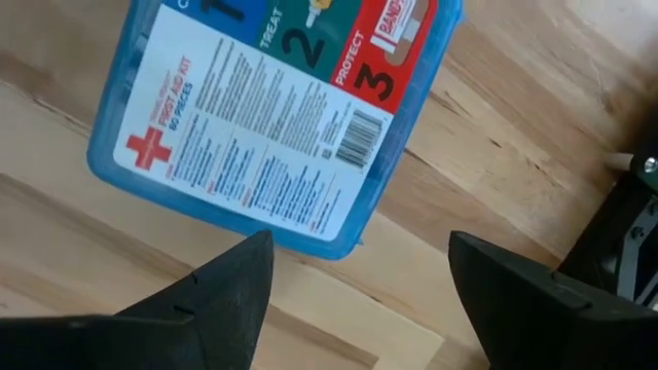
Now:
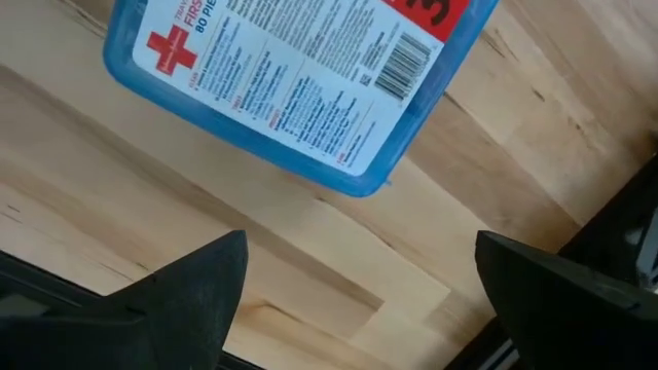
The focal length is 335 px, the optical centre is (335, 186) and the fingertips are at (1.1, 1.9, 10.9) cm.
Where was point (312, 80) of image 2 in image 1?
[277, 159]
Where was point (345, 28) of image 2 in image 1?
[303, 112]
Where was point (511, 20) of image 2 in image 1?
[458, 82]
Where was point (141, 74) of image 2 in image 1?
[122, 172]
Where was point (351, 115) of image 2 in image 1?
[317, 186]
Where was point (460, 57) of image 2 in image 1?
[410, 123]
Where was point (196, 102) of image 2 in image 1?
[174, 190]
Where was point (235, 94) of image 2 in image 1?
[209, 179]
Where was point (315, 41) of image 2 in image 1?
[276, 126]
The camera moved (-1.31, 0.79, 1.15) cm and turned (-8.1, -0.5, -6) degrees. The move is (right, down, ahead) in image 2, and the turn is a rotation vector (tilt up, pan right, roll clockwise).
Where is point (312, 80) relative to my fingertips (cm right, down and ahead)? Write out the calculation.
In image 1: (277, 159)
Lens distortion: small
With the camera's turn undone = (277, 159) rotated by (8.1, 0.5, 6) degrees = (284, 105)
Disparity in x = 284 - 312 = -28 px
Pixels from centre = 284 - 335 = -51 px
Depth = (focal length * move right - pixels from centre * move ahead) / disparity = (335 * (-1.31) - (-51) * 1.15) / (-28) = (-438.85 - (-58.65)) / (-28) = -380.2 / (-28) = 13.6 cm
Right of the camera = (x - centre x) * depth / focal length = (312 - 335) * 13.6 / 335 = -0.9 cm
Down from the camera = (y - centre y) * depth / focal length = (80 - 186) * 13.6 / 335 = -4.3 cm
Offset = (right, down, depth) - fingertips = (-0.9, -4.3, 13.6) - (1.1, 1.9, 10.9) = (-2.0, -6.2, 2.7) cm
Would closing now pinch that exact spot? no
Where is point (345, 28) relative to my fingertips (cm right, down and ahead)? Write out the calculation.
In image 1: (303, 112)
Lens distortion: small
With the camera's turn undone = (303, 112) rotated by (8.1, 0.5, 6) degrees = (315, 58)
Disparity in x = 315 - 345 = -30 px
Pixels from centre = 315 - 335 = -20 px
Depth = (focal length * move right - pixels from centre * move ahead) / disparity = (335 * (-1.31) - (-20) * 1.15) / (-30) = (-438.85 - (-23)) / (-30) = -415.85 / (-30) = 13.9 cm
Right of the camera = (x - centre x) * depth / focal length = (345 - 335) * 13.9 / 335 = 0.4 cm
Down from the camera = (y - centre y) * depth / focal length = (28 - 186) * 13.9 / 335 = -6.6 cm
Offset = (right, down, depth) - fingertips = (0.4, -6.6, 13.9) - (1.1, 1.9, 10.9) = (-0.7, -8.5, 3.0) cm
Would closing now pinch that exact spot? no
